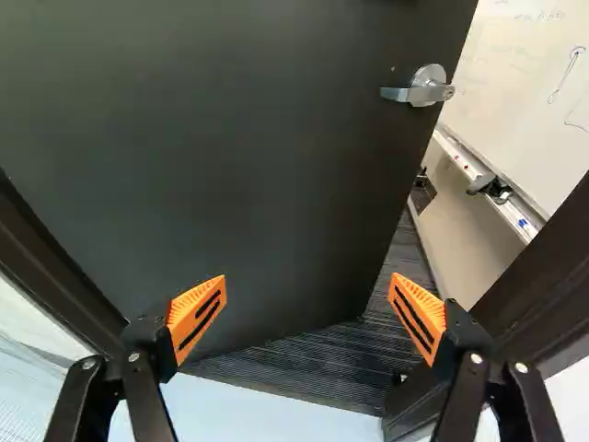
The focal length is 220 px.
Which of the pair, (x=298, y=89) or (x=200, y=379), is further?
(x=200, y=379)

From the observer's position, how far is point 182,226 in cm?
54.1

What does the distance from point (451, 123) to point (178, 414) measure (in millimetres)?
1924

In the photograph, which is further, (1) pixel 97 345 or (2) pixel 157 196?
(1) pixel 97 345

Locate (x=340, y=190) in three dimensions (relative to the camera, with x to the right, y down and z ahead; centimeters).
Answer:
(10.2, -11.0, 59.6)

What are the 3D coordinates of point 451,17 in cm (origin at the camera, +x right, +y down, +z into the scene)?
(28.5, -40.9, 40.9)

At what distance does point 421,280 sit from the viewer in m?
1.331

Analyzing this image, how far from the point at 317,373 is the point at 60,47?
117.8cm

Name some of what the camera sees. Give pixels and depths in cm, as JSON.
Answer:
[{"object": "metal handle", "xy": [428, 87], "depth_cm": 42.7}, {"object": "whiteboard", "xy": [534, 83], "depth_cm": 71.3}, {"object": "black door", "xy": [239, 165], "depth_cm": 48.3}]

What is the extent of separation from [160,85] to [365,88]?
37.9cm

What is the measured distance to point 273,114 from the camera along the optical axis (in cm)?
43.7

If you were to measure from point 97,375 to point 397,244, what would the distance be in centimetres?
165.9

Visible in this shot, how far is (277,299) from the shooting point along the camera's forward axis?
842 millimetres

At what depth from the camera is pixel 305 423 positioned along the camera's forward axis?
32.95 inches

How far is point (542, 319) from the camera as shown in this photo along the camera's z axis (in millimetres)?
286

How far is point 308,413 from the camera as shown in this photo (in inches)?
33.78

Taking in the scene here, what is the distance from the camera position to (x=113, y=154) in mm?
403
